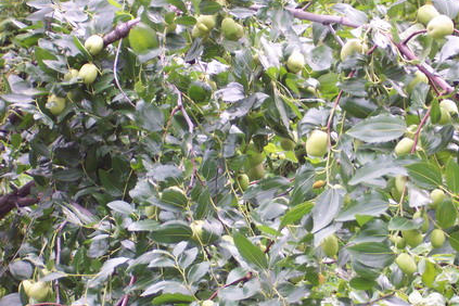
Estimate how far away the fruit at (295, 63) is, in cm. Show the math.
Opposite edges: (295, 51), (295, 73)
True size ≈ 2.5 cm
Size in the image = 73 - 51 = 22 px
Focal length ≈ 2060 px
Depth = focal length × true size / size in the image = 2060 × 2.5 / 22 = 234.1 cm
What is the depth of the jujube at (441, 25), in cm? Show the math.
Opposite edges: (426, 26), (454, 26)
True size ≈ 3.0 cm
Size in the image = 454 - 426 = 28 px
Depth = focal length × true size / size in the image = 2060 × 3.0 / 28 = 220.7 cm
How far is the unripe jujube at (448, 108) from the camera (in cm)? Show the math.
Opposite edges: (441, 100), (458, 112)
True size ≈ 2.2 cm
Size in the image = √((458 - 441)² + (112 - 100)²) = 21 px
Depth = focal length × true size / size in the image = 2060 × 2.2 / 21 = 215.8 cm
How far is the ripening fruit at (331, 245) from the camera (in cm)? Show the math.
Opposite edges: (331, 234), (331, 257)
True size ≈ 2.6 cm
Size in the image = 257 - 234 = 23 px
Depth = focal length × true size / size in the image = 2060 × 2.6 / 23 = 232.9 cm
